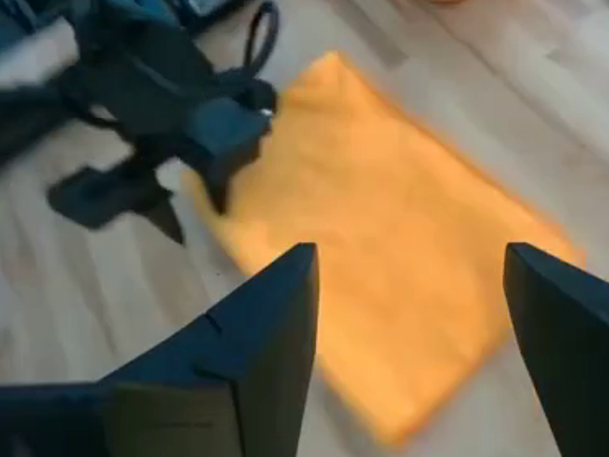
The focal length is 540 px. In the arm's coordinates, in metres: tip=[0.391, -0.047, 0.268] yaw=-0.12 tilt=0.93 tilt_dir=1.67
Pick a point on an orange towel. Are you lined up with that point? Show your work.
Orange towel: pixel (356, 185)
Where the gripper would land if it went straight down: (515, 418)
Gap right in the image ≈ -0.108 m
Gap up in the image ≈ 0.183 m
Image right, in the arm's axes = (cos(yaw), sin(yaw)) = (cos(-0.12), sin(-0.12)) = (0.993, -0.120)
Image up, in the arm's axes = (-sin(yaw), cos(yaw)) = (0.120, 0.993)
Move = gap right × image right + gap up × image up = -0.108 × (0.993, -0.120) + 0.183 × (0.120, 0.993) = (-0.085, 0.195) m
New position = tip + move = (0.391, -0.047) + (-0.085, 0.195) = (0.306, 0.148) m
Distance to move = √((-0.085)² + 0.195²) = 0.213 m
Lined up (within 0.02 m)? 0.213 ≥ 0.02, so no
